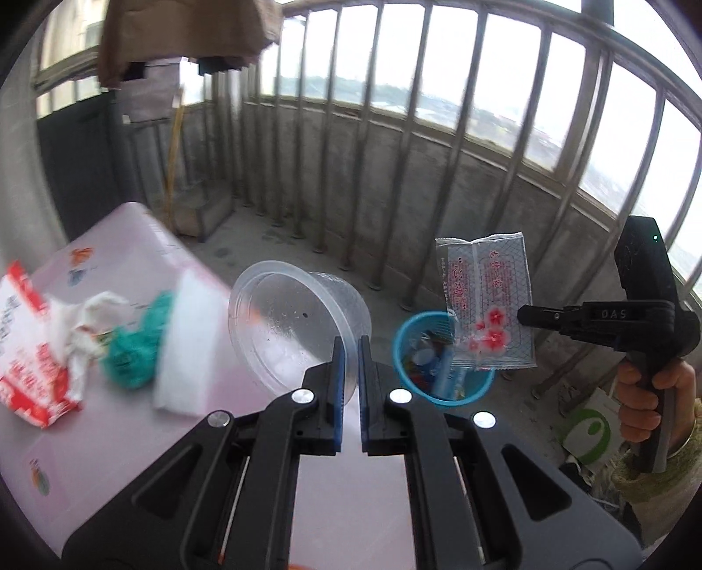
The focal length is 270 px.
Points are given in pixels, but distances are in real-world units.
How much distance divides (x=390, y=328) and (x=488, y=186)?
55.8 cm

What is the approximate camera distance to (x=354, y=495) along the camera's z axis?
16.3 cm

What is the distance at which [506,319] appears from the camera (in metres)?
0.23

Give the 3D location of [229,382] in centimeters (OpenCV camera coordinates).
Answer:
(-11.6, 9.6, 22.4)

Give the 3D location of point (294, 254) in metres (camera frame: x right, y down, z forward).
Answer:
(-0.250, -0.113, 1.146)

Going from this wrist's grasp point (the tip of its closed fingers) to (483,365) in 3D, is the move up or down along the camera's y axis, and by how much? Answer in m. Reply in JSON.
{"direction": "down", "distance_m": 0.048}

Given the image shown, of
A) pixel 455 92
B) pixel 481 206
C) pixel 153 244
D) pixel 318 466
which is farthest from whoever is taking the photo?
pixel 481 206

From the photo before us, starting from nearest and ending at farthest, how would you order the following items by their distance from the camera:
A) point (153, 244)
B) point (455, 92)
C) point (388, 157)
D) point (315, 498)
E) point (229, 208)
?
point (315, 498)
point (153, 244)
point (455, 92)
point (388, 157)
point (229, 208)

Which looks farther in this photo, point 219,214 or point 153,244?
point 219,214

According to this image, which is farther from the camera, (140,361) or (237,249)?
(237,249)

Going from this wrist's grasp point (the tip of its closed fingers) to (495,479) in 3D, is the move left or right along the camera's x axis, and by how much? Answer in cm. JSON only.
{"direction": "right", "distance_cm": 3.3}

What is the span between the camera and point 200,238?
114.7cm

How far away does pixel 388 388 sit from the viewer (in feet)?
0.28

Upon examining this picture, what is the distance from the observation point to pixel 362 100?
687 mm

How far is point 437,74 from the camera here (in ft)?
1.75

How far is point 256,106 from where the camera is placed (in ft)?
3.35

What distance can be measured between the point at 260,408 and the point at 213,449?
0.18 meters

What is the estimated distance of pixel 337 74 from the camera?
27.57 inches

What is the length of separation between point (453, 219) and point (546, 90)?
0.50 m

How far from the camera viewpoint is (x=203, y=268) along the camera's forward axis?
1.129 ft

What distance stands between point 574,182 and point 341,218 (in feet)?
2.76

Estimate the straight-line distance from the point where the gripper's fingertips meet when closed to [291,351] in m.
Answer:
0.04

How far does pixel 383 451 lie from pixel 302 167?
1.15m

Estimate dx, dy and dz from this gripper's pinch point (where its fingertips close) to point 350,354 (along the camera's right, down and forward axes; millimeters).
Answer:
(-1, -3, -16)

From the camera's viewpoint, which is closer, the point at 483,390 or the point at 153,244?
the point at 153,244

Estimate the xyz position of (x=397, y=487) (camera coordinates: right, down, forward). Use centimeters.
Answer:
(3.7, 16.8, 16.9)

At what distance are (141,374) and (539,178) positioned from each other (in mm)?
860
